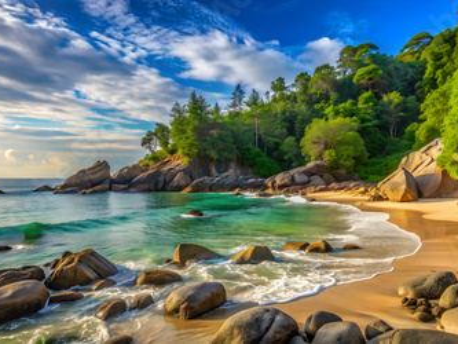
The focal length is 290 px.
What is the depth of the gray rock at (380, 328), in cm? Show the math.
Opposite edges: (365, 337), (391, 326)
Physical span ≈ 37.3 cm
Apparent span = √((391 − 365)² + (337 − 326)²) = 28 px
Depth = focal length × physical span / apparent span = 290 × 37.3 / 28 = 386.3 cm
